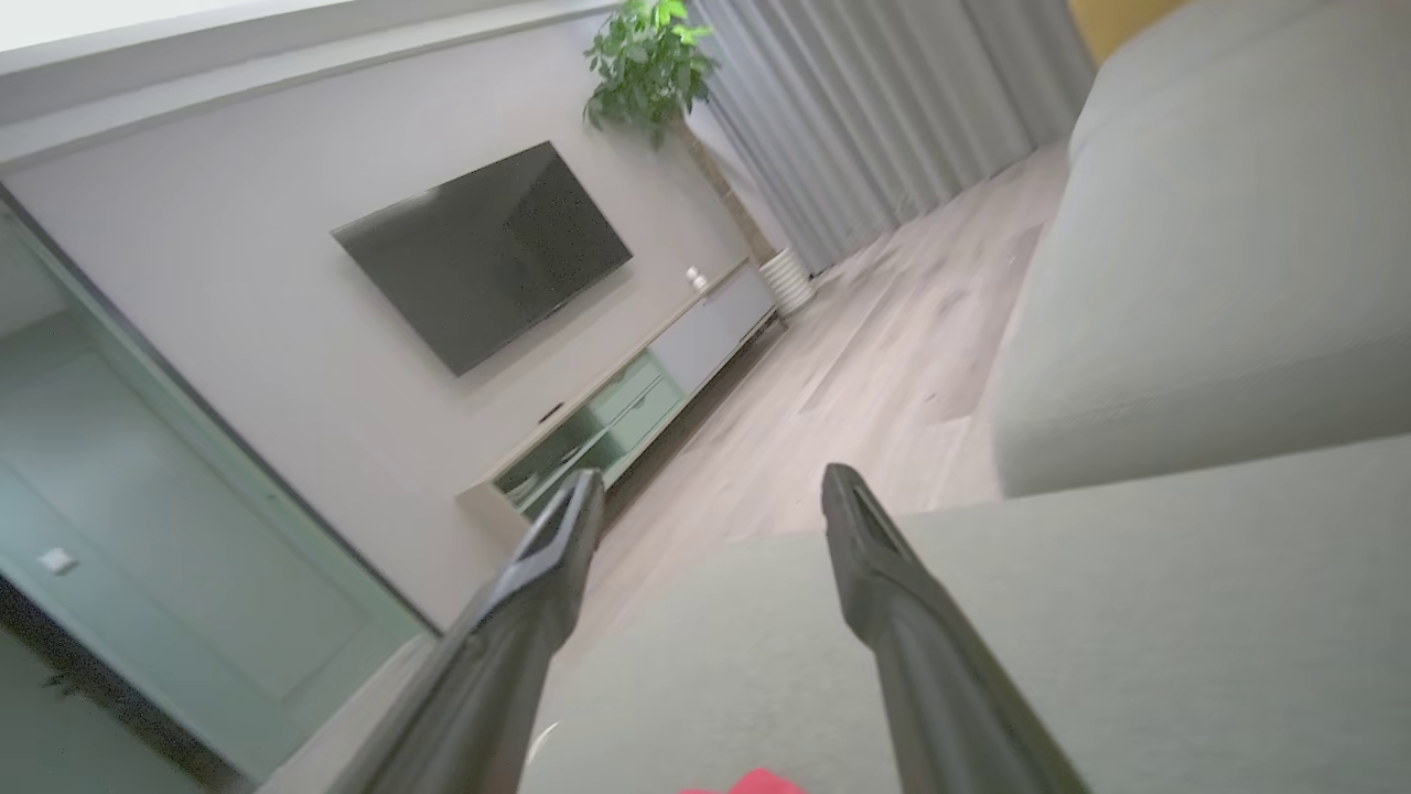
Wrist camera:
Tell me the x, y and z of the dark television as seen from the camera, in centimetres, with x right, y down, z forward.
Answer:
(-100.7, -85.3, 243.8)
